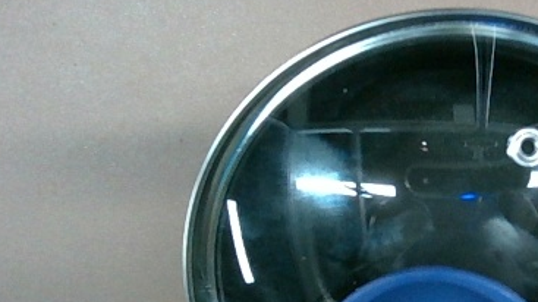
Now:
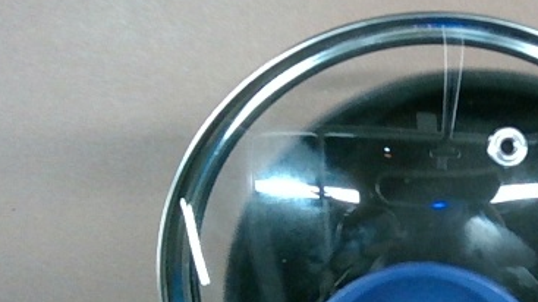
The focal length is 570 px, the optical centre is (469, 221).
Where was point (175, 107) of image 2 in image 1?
[148, 89]
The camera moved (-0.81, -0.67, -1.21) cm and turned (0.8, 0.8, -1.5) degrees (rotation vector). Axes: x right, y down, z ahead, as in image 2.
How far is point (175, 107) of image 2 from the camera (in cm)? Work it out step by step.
In image 1: (148, 89)
Lens distortion: small
With the camera's turn undone = (148, 89) rotated by (-0.8, -0.8, 1.5) degrees = (142, 88)
Disparity in x = 142 - 175 = -33 px
Pixels from centre = 142 - 469 = -327 px
Depth = (focal length * move right - pixels from centre * move ahead) / disparity = (570 * (-0.81) - (-327) * (-1.21)) / (-33) = (-461.7 - 395.67) / (-33) = -857.37 / (-33) = 26.0 cm
